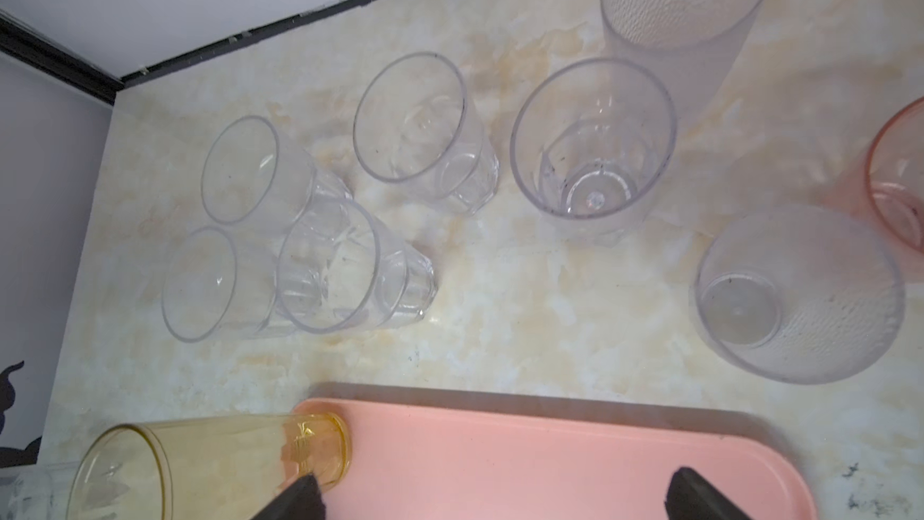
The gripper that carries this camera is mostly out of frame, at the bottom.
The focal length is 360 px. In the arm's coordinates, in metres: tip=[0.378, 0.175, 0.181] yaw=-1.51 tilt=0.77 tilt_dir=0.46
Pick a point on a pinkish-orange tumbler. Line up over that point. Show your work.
Pinkish-orange tumbler: at (900, 190)
Spot straight below the gripper: (576, 420)
Offset right in the picture ≈ 0.193 m
Offset up in the picture ≈ 0.124 m
Picture right, in the arm's axes = (cos(yaw), sin(yaw)) = (cos(-1.51), sin(-1.51)) = (0.061, -0.998)
Picture up, in the arm's axes = (-sin(yaw), cos(yaw)) = (0.998, 0.061)
Move = offset right × picture right + offset up × picture up = 0.193 × (0.061, -0.998) + 0.124 × (0.998, 0.061) = (0.136, -0.185) m
Goal = tip + move = (0.378, 0.175) + (0.136, -0.185) = (0.514, -0.010) m
Length of the move = √(0.136² + (-0.185)²) = 0.230 m
Lined up to begin with (within 0.02 m)? 0.230 ≥ 0.02, so no
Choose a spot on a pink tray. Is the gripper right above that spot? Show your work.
Pink tray: at (493, 516)
Spot straight below the gripper: (576, 420)
Offset right in the picture ≈ -0.062 m
Offset up in the picture ≈ -0.062 m
Picture right, in the arm's axes = (cos(yaw), sin(yaw)) = (cos(-1.51), sin(-1.51)) = (0.061, -0.998)
Picture up, in the arm's axes = (-sin(yaw), cos(yaw)) = (0.998, 0.061)
Move = offset right × picture right + offset up × picture up = -0.062 × (0.061, -0.998) + (-0.062) × (0.998, 0.061) = (-0.066, 0.058) m
Goal = tip + move = (0.378, 0.175) + (-0.066, 0.058) = (0.312, 0.233) m
Length of the move = √((-0.066)² + 0.058²) = 0.088 m
Lined up (within 0.02 m)? 0.088 ≥ 0.02, so no
